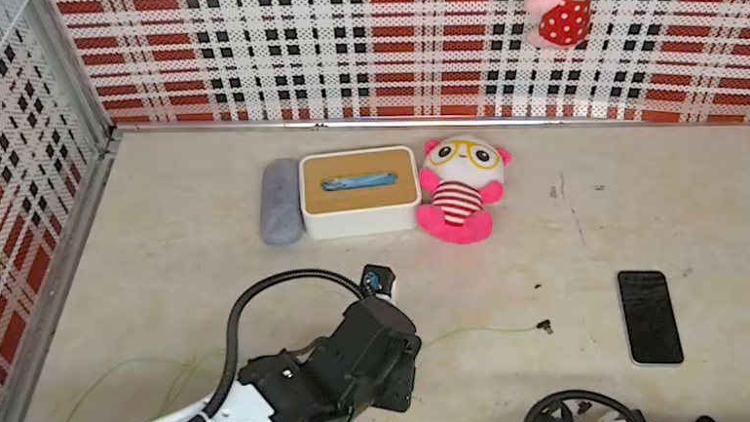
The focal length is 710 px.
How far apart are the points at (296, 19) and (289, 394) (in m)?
0.699
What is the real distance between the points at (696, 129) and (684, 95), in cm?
6.4
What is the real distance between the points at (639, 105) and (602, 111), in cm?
6.5
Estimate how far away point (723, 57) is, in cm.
117.5
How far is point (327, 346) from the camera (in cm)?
64.1
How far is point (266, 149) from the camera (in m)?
1.227
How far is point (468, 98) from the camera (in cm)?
127.6
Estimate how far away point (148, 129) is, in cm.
127.8
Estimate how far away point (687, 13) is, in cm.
111.5
